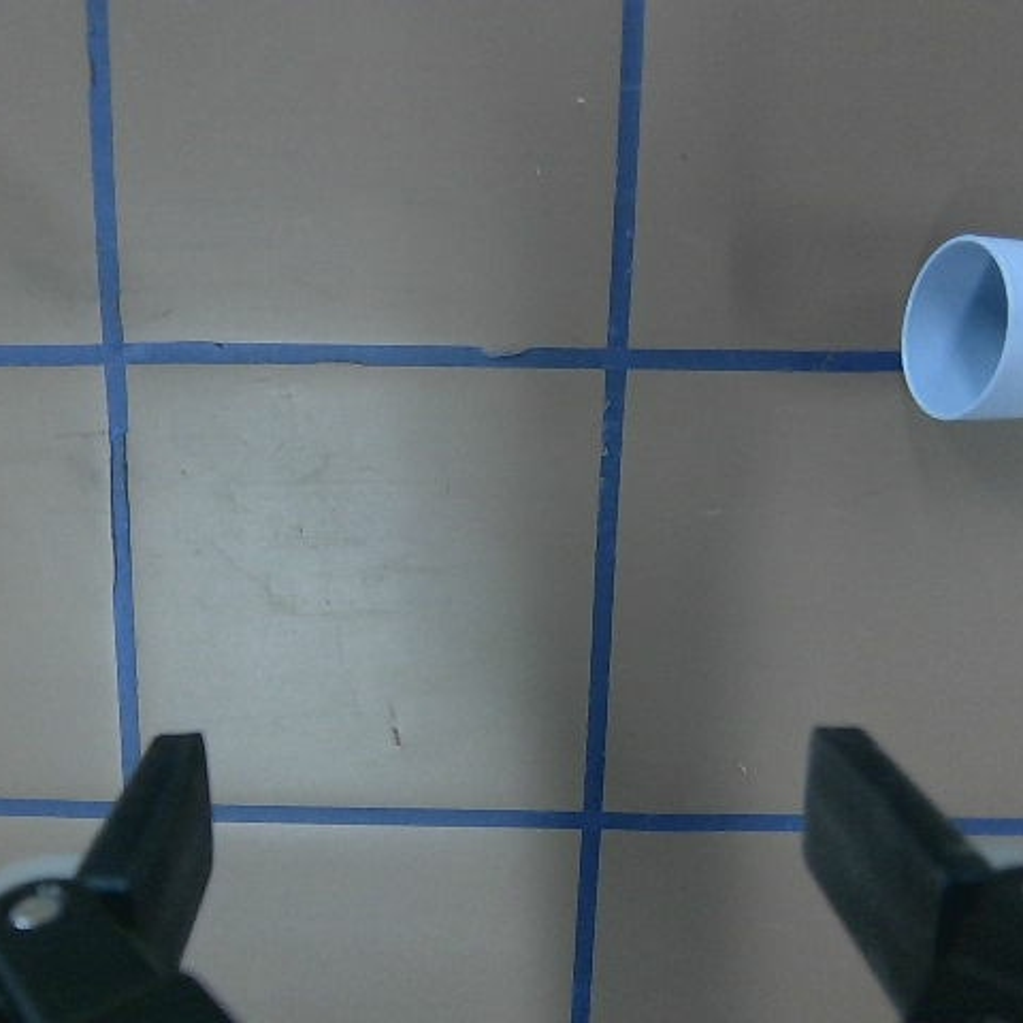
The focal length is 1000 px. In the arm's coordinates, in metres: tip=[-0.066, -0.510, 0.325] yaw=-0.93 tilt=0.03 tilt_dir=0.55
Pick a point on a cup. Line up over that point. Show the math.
Cup: at (975, 325)
Where the gripper would land: (473, 465)
Offset right in the picture ≈ 0.228 m
Offset up in the picture ≈ 0.063 m
Picture right, in the arm's axes = (cos(yaw), sin(yaw)) = (cos(-0.93), sin(-0.93)) = (0.598, -0.802)
Picture up, in the arm's axes = (-sin(yaw), cos(yaw)) = (0.802, 0.598)
Move = offset right · picture right + offset up · picture up = 0.228 · (0.598, -0.802) + 0.063 · (0.802, 0.598) = (0.187, -0.145) m
Goal = tip + move = (-0.066, -0.510) + (0.187, -0.145) = (0.121, -0.655) m
Distance to move = √(0.187² + (-0.145)²) = 0.237 m
Lined up before moving (within 0.02 m)? 0.237 ≥ 0.02, so no
